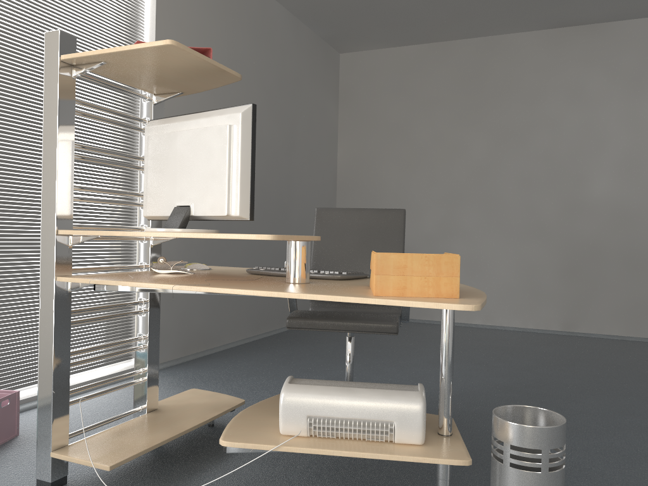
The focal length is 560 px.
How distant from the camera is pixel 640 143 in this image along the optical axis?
205 inches

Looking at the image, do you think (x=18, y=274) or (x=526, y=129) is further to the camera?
(x=526, y=129)

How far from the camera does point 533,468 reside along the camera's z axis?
5.79 ft

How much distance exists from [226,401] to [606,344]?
3818mm

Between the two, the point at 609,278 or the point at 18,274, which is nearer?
the point at 18,274

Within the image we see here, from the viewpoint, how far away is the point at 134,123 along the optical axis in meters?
3.52

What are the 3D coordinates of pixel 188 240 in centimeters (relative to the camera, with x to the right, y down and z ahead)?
(-95, -2, 395)

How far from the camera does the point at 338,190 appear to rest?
252 inches

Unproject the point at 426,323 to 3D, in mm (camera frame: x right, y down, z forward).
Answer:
(1095, 853, 5978)

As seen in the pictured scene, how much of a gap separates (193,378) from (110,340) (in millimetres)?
551

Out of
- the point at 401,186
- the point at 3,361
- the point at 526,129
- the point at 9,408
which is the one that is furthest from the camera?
the point at 401,186

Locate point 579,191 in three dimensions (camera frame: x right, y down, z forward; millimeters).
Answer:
(2463, -498, 5414)

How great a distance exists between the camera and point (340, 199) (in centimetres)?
641

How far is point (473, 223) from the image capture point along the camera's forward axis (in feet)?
19.1

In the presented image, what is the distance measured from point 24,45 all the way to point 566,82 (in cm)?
472

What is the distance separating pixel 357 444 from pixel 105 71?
1531 mm

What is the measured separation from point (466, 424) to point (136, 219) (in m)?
2.30

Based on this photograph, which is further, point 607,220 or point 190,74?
point 607,220

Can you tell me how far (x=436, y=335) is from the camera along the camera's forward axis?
5248 mm

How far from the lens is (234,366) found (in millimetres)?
3786

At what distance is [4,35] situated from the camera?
2702 mm

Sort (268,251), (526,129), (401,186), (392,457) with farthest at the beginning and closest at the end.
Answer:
(401,186) > (526,129) > (268,251) > (392,457)

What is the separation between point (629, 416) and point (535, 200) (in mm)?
3035
